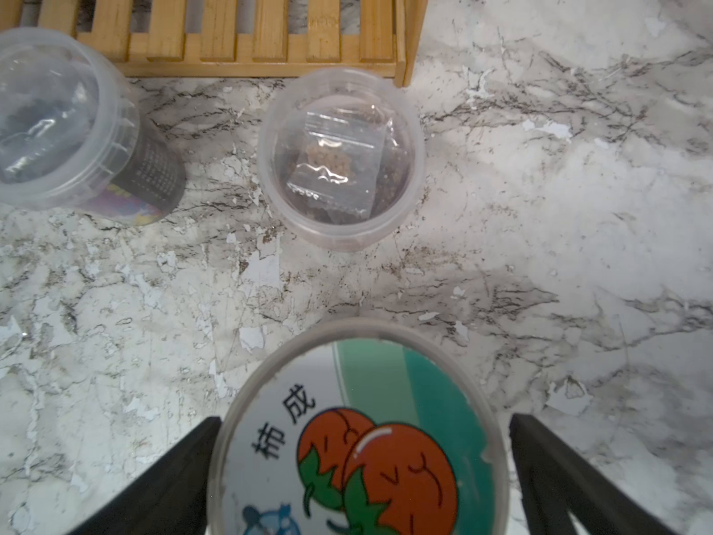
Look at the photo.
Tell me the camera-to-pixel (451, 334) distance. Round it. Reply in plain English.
The depth of pixel (451, 334) is 17 cm.
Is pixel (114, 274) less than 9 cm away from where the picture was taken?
no
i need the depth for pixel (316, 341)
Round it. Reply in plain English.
Pixel (316, 341) has a depth from the camera of 9 cm.
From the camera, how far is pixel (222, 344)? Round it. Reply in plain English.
The estimated depth of pixel (222, 344) from the camera is 17 cm.
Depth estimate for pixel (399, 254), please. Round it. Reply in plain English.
In this image, the depth of pixel (399, 254) is roughly 18 cm.
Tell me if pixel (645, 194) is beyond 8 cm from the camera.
yes
